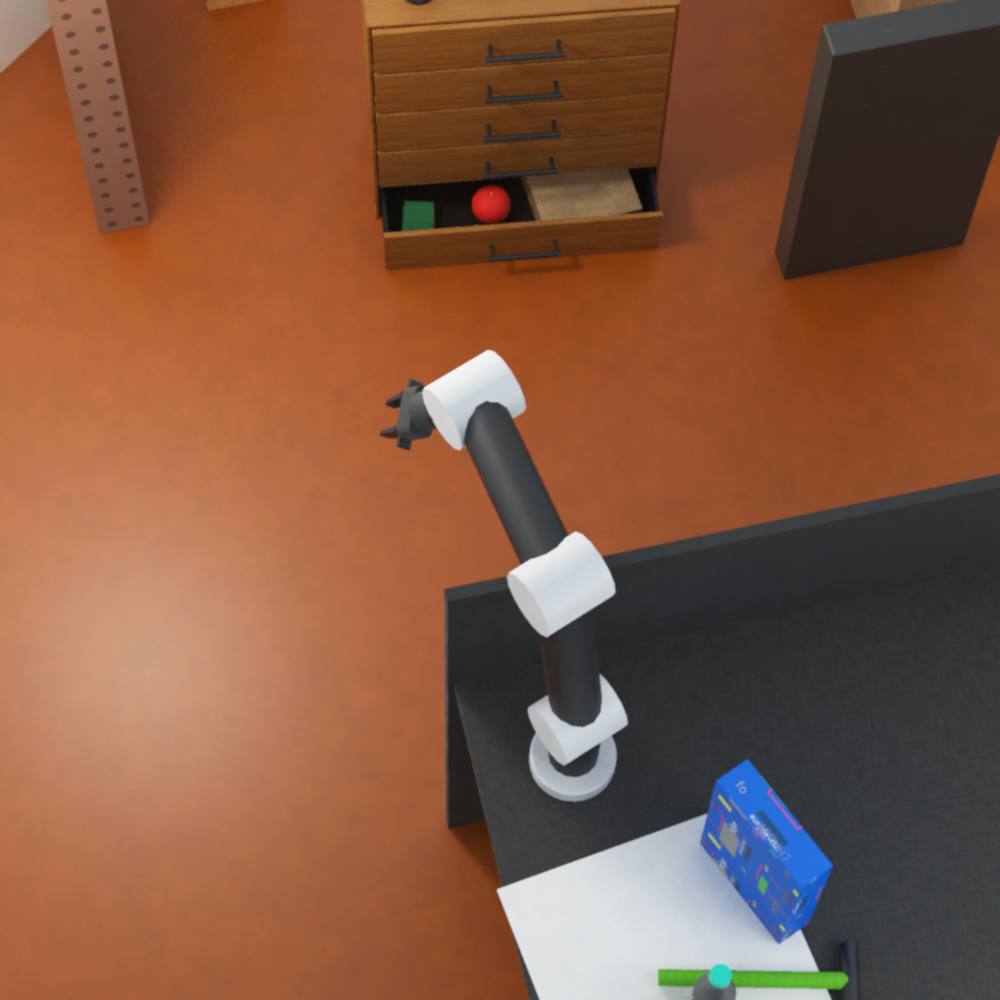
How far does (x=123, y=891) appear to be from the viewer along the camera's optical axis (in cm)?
468.7

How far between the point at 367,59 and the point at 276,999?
5.502 feet

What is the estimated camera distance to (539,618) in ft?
11.699

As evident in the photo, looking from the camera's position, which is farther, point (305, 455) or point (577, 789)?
point (305, 455)

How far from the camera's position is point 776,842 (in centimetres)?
372.0

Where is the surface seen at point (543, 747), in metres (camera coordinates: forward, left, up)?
(4.035, -0.065, -0.371)

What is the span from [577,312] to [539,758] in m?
1.389

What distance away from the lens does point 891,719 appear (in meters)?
4.100

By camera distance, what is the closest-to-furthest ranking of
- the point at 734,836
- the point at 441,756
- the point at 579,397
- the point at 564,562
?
the point at 564,562
the point at 734,836
the point at 441,756
the point at 579,397

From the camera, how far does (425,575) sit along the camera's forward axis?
16.250 ft

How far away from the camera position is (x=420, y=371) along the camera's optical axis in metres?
5.135

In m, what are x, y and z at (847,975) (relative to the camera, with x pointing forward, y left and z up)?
(3.902, -0.503, -0.688)

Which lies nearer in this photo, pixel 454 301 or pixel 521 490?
pixel 521 490

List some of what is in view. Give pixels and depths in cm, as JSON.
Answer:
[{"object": "box", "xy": [764, 852], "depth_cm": 374.9}]

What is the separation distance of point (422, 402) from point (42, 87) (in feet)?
6.262

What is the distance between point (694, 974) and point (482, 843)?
0.896 meters

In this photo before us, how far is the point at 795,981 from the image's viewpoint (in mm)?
3898

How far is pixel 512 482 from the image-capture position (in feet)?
11.927
